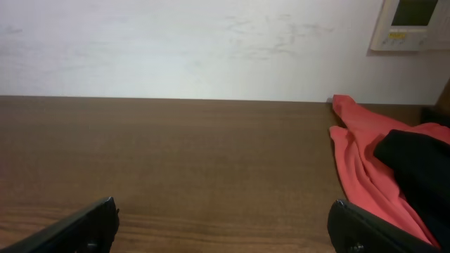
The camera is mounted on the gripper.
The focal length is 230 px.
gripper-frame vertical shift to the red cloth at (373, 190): Down: 0.146 m.
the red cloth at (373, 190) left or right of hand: Right.
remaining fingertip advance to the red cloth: 0.184 m.
